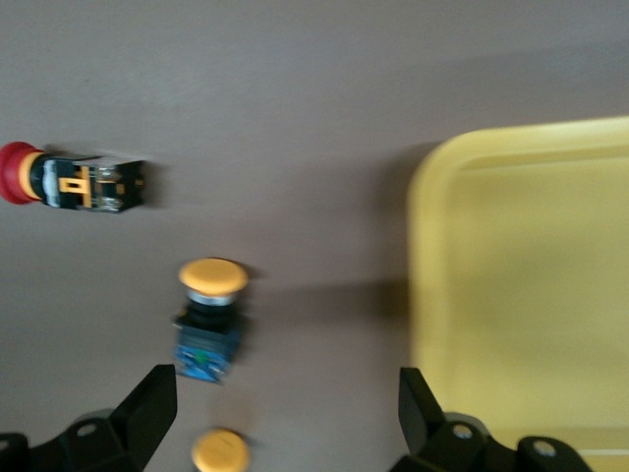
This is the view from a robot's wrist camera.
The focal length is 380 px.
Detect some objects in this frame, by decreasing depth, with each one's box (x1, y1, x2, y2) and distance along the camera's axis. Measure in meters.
yellow push button switch: [192, 429, 250, 472]; 0.284 m
yellow plastic tray: [409, 118, 629, 472]; 0.241 m
yellow push button switch: [179, 259, 248, 297]; 0.238 m

